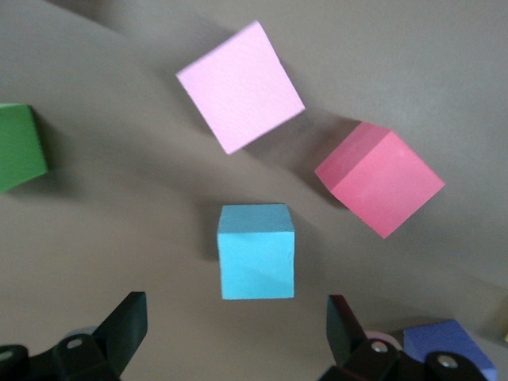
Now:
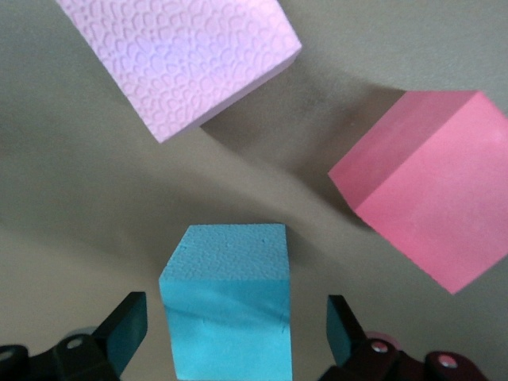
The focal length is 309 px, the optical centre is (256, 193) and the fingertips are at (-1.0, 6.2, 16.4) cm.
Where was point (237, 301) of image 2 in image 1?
[261, 246]
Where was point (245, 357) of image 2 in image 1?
[265, 281]
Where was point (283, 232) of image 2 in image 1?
[286, 208]
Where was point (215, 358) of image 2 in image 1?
[247, 283]
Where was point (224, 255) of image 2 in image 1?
[252, 221]
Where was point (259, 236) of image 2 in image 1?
[271, 210]
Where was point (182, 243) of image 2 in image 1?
[222, 215]
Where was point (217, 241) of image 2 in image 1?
[245, 214]
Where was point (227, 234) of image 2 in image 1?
[250, 210]
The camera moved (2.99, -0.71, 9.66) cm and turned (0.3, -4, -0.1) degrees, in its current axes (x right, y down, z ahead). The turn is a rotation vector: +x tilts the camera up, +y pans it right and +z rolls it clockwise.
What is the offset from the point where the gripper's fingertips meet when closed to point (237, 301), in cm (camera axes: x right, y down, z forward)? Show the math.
Same point in image 1: (261, 246)
Lens distortion: small
Without the rotation = (261, 246) rotated by (-0.3, 4, 0.1) degrees = (283, 248)
Disparity in y = 248 − 301 = -53 px
Pixels from centre = 248 − 193 = 55 px
Depth = (focal length × move down − pixels from centre × move ahead) / disparity = (309 × (-0.71) − 55 × 9.66) / (-53) = (-219.39 − 531.3) / (-53) = -750.69 / (-53) = 14.2 cm
Right of the camera = (x − centre x) × depth / focal length = (237 − 256) × 14.2 / 309 = -0.9 cm
Down from the camera = (y − centre y) × depth / focal length = (301 − 193) × 14.2 / 309 = 5.0 cm
Offset = (right, down, depth) − fingertips = (-0.9, 5.0, 14.2) − (-1.0, 6.2, 16.4) = (0.1, -1.2, -2.2) cm
Would closing now pinch that exact spot? maybe
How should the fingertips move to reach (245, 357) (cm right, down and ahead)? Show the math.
Same point in image 1: (265, 281)
Lens distortion: small
Without the rotation = (265, 281) rotated by (-0.3, 4, 0.1) degrees = (287, 283)
Disparity in y = 283 − 357 = -74 px
Pixels from centre = 283 − 193 = 90 px
Depth = (focal length × move down − pixels from centre × move ahead) / disparity = (309 × (-0.71) − 90 × 9.66) / (-74) = (-219.39 − 869.4) / (-74) = -1088.79 / (-74) = 14.7 cm
Right of the camera = (x − centre x) × depth / focal length = (245 − 256) × 14.7 / 309 = -0.5 cm
Down from the camera = (y − centre y) × depth / focal length = (357 − 193) × 14.7 / 309 = 7.8 cm
Offset = (right, down, depth) − fingertips = (-0.5, 7.8, 14.7) − (-1.0, 6.2, 16.4) = (0.5, 1.6, -1.7) cm
Would closing now pinch that exact spot? maybe
